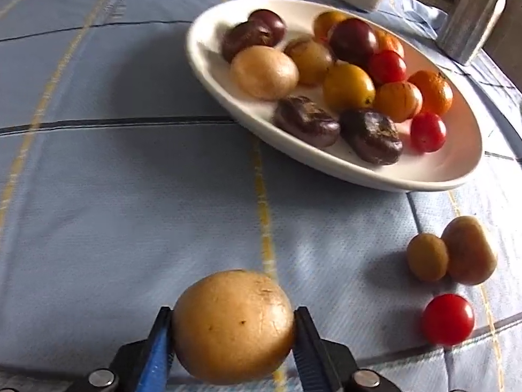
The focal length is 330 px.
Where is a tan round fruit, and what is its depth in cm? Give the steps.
Position in the image: (232, 321)
Edges: (173, 332), (293, 321)
Size in pixels = √((293 - 173)² + (332 - 321)²) = 121 px
Physical size ≈ 4.0 cm
Distance from the camera = focal length × physical size / size in pixels = 330 × 4.0 / 121 = 10.9 cm
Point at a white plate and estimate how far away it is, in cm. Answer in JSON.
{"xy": [446, 168], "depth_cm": 20.2}
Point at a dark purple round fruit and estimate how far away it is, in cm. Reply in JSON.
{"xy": [351, 38], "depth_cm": 21.0}
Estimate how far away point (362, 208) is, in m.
0.20
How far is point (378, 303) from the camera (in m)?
0.17
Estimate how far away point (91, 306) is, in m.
0.15
